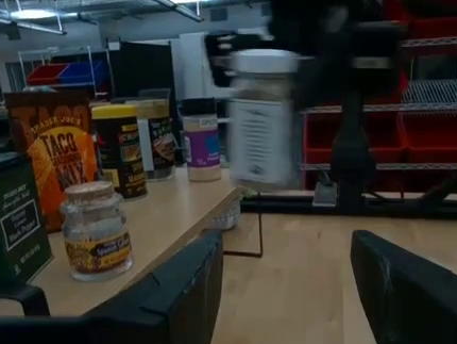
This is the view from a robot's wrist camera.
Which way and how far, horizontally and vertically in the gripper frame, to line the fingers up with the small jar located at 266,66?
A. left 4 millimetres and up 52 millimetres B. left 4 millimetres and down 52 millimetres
A
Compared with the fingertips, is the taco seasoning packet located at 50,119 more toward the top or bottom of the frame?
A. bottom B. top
B
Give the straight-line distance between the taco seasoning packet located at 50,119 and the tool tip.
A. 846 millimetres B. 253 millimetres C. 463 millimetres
B
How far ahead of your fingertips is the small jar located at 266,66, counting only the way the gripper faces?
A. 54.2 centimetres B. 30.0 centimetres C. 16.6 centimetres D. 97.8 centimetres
C
